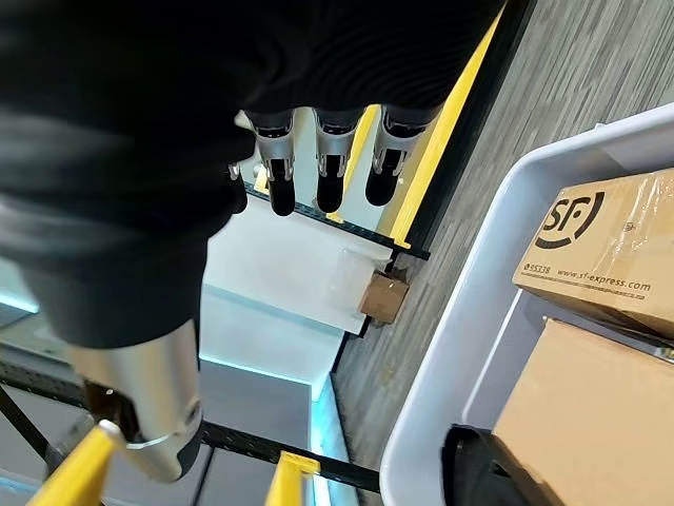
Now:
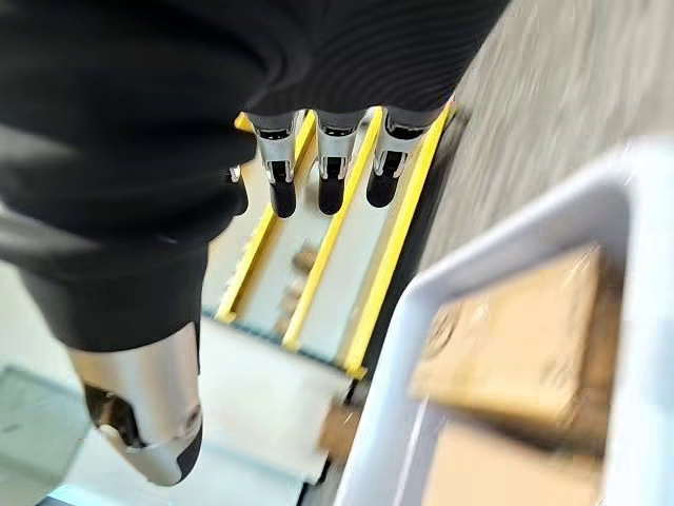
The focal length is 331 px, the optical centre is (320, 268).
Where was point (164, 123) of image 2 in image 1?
on the gripper
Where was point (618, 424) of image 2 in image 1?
out of view
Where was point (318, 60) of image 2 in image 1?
on the gripper
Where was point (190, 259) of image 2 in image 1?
on the gripper
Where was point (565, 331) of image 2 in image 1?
out of view
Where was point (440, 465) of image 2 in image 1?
[534, 373]
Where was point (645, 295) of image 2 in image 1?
out of view
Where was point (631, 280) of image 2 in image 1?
out of view
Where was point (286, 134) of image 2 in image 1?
on the gripper
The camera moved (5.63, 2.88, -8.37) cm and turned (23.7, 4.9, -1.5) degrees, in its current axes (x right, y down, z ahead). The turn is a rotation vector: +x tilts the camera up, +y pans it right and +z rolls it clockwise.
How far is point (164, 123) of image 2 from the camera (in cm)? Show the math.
Same point in image 1: it moves with the camera, so can't triangulate
Estimated depth ≈ 4.8 cm
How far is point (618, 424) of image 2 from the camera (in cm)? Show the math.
Same point in image 1: out of view, so can't triangulate
Estimated depth ≈ 14.2 cm
